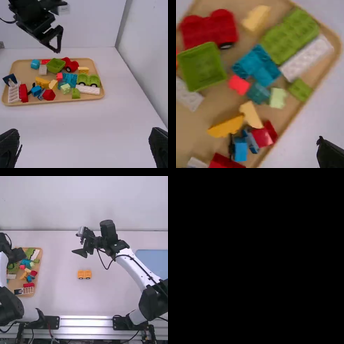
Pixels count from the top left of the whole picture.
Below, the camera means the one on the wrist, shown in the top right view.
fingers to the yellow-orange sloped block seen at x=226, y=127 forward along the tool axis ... 13 centimetres.
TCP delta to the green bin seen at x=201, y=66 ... Left by 7 centimetres, then up by 0 centimetres, then forward by 17 centimetres.
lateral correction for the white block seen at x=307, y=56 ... Right.
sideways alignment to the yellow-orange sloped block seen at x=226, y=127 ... Left by 3 centimetres.
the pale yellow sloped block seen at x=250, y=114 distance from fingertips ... 15 centimetres.
